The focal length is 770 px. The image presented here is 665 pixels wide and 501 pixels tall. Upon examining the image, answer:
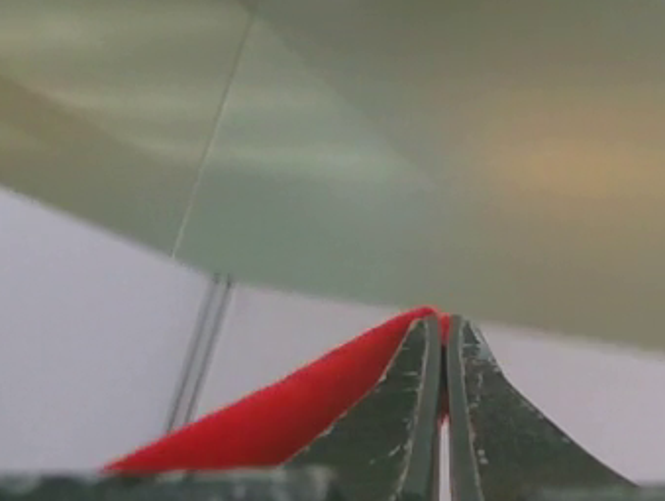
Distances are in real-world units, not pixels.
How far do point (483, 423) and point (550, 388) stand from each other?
2.948 ft

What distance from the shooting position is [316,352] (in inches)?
44.61

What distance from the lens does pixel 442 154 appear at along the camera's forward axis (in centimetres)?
121.9

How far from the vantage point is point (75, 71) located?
5.840 ft

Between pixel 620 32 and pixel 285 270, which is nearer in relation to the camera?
pixel 620 32

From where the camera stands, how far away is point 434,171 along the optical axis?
1.22 meters

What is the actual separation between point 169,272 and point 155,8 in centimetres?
77.1

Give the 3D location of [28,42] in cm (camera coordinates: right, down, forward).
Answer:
(-70.3, -48.8, 191.2)

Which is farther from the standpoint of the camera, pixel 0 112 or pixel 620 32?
pixel 0 112

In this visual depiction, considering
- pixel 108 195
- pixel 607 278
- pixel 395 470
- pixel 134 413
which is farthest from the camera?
pixel 108 195

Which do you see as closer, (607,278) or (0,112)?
(607,278)

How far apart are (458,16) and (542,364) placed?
2.111ft

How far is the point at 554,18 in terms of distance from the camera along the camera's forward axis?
1.19 m

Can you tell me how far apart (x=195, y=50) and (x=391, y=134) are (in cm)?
53.1

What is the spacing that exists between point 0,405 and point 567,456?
1.03 m

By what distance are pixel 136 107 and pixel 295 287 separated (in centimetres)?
60.2

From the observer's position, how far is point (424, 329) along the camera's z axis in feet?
0.44

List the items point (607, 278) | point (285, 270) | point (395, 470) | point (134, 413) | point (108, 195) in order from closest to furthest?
point (395, 470) → point (607, 278) → point (134, 413) → point (285, 270) → point (108, 195)

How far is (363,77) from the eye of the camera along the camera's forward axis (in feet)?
4.43

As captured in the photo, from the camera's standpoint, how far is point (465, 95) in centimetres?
123.1

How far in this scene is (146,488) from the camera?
0.04m

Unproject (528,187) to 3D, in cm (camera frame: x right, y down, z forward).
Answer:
(29.5, -9.4, 112.3)

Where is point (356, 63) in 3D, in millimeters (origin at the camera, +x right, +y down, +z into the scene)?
(45, -331, 1369)
